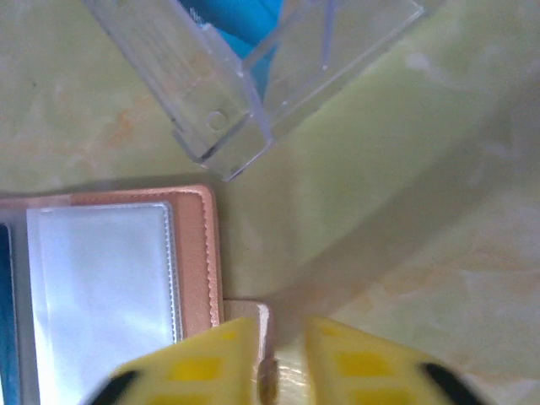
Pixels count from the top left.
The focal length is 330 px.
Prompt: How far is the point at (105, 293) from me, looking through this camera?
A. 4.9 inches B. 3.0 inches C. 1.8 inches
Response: A

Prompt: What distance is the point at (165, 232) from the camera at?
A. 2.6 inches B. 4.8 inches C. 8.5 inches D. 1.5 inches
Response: B

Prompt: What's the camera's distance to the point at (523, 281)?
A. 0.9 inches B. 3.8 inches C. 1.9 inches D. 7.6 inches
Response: B

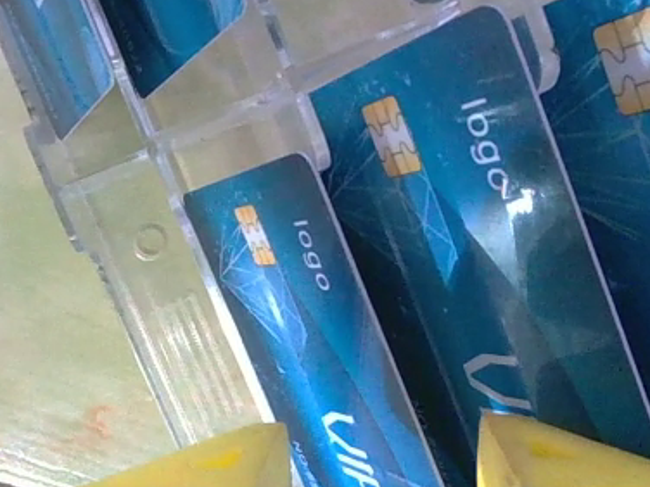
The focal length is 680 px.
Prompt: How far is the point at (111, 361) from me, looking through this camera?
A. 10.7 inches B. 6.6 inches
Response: B

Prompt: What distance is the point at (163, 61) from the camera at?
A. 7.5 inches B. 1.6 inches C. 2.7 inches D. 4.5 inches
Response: D

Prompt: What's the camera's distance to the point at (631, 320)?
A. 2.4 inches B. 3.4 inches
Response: B

